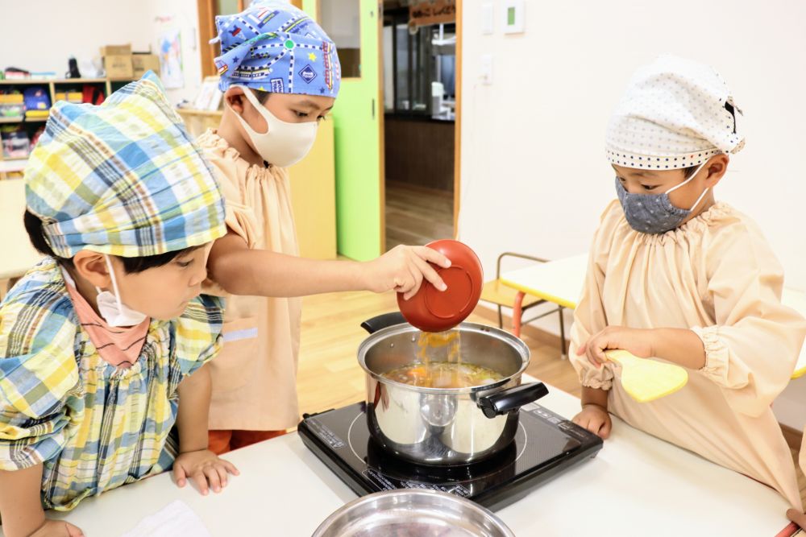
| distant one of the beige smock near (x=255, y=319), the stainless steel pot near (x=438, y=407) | the beige smock |
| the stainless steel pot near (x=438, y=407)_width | 0.24 m |
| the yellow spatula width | 0.05 m |
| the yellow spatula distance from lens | 1.16 m |
